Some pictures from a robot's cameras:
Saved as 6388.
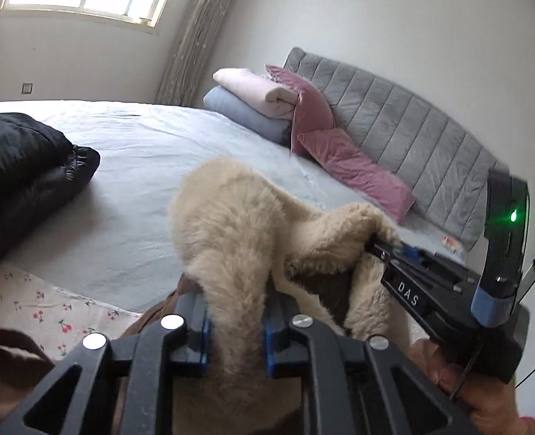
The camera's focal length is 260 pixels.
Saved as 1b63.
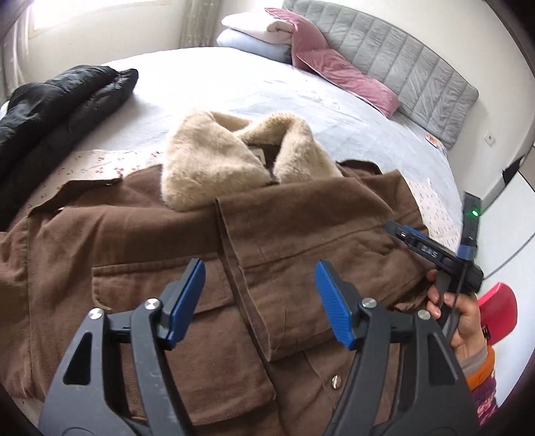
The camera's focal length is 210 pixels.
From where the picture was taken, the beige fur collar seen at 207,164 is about 21.2 cm away.
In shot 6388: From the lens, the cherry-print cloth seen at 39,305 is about 19.9 cm away.
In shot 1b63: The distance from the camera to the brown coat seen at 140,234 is 16.8 cm.
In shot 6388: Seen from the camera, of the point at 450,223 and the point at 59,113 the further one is the point at 450,223.
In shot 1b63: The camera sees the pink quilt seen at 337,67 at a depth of 98.0 cm.
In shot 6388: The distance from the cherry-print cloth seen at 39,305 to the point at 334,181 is 119.1 cm.
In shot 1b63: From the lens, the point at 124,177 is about 23.2 cm away.
